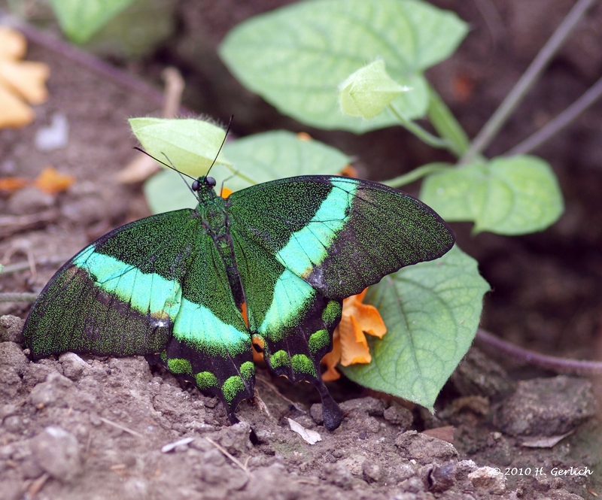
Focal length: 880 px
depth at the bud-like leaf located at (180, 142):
17.4 centimeters
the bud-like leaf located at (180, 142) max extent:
2.1 centimeters
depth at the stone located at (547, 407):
18.1 centimeters
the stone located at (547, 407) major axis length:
2.1 centimeters
